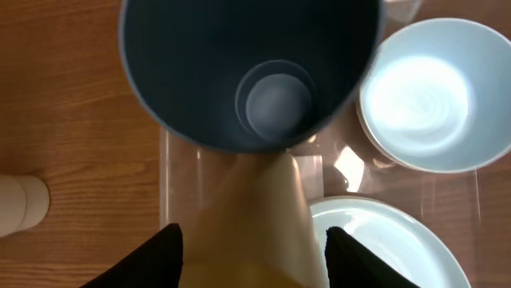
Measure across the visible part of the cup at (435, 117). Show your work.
True size ≈ 12.0 cm
Endpoints: (435, 18), (435, 171)
Size in pixels = 171 − 18 = 153 px
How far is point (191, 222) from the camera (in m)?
0.30
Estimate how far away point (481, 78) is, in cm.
21.2
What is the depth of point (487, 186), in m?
0.25
